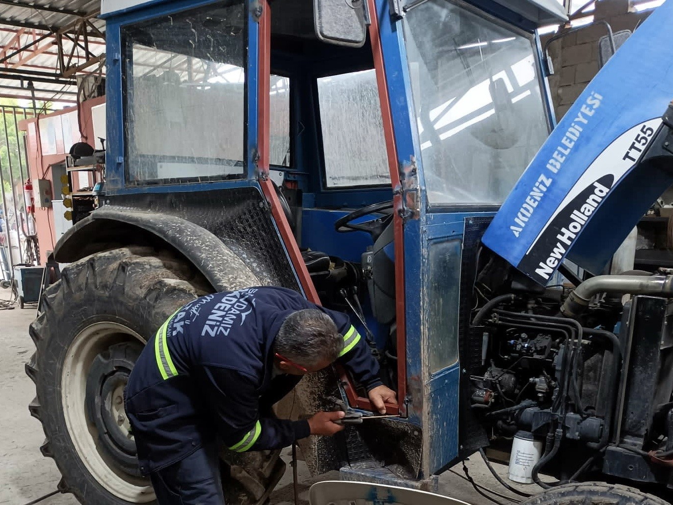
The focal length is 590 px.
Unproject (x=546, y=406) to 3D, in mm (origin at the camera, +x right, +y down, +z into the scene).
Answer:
(725, 533, 2033)

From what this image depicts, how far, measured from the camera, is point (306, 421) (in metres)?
2.05

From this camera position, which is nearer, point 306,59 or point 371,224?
point 371,224

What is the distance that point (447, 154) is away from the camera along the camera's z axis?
7.03 feet

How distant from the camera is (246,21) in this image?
2.17 metres

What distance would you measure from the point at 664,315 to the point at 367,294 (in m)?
1.22

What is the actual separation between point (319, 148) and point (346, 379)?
1.73 m

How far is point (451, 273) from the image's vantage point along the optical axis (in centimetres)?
205

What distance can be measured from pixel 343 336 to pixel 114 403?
124cm

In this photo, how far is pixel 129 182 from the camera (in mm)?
2705

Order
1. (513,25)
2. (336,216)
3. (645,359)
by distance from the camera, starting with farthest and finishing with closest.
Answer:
(336,216) > (513,25) > (645,359)

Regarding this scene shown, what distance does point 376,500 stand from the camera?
1986mm

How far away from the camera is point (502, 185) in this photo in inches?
95.7

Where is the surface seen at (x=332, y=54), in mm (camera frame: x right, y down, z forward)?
(-25, -1118, 3340)

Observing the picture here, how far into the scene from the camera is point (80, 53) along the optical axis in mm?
11887

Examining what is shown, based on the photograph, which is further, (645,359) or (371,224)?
(371,224)

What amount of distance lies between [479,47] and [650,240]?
175 inches

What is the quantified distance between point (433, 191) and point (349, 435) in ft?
3.02

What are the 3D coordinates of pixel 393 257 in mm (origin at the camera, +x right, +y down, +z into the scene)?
(206, 17, 2125)

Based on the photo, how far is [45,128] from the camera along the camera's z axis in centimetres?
1050

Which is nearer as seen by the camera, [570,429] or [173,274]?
[570,429]

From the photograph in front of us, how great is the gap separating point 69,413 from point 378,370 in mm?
1510

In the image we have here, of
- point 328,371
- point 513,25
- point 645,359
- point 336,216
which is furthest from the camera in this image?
point 336,216
